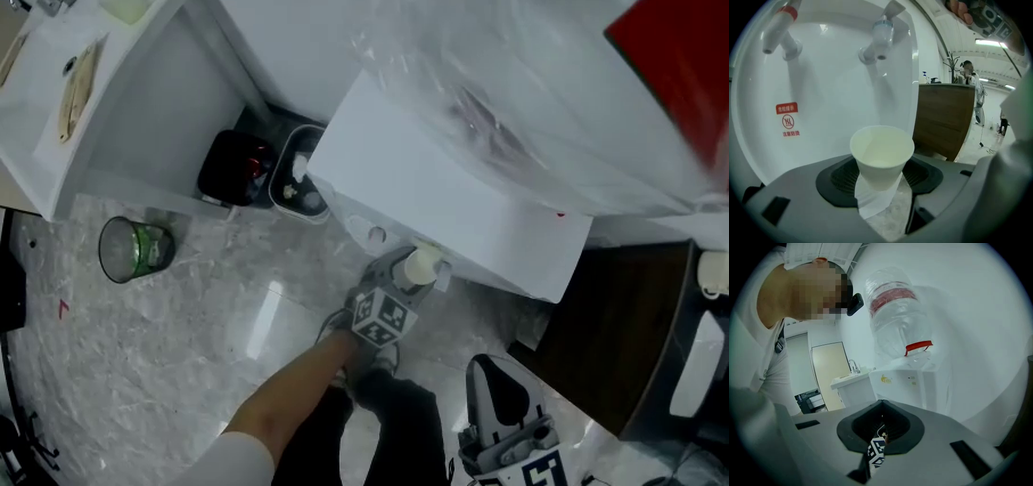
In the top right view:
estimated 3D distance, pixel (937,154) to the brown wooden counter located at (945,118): 47.0 cm
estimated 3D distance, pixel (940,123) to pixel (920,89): 33.9 cm
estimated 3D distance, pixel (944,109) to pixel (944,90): 14.4 cm
